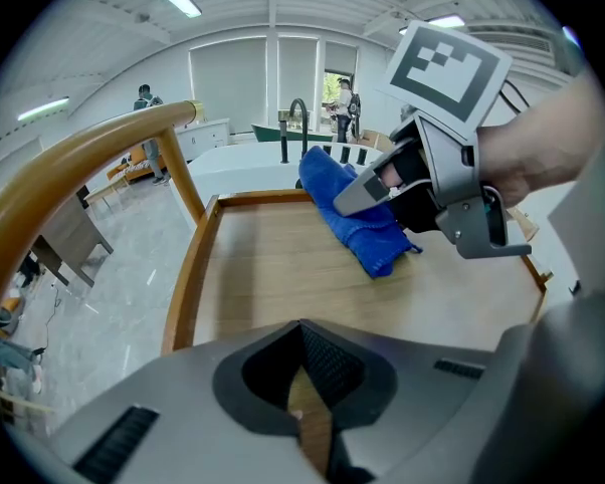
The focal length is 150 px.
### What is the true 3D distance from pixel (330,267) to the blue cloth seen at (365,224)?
2.2 in

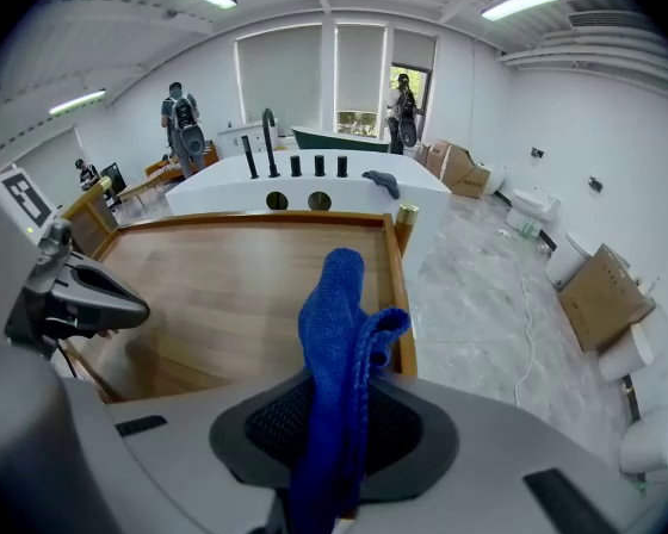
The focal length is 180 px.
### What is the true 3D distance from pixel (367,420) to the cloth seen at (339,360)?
1.4 in

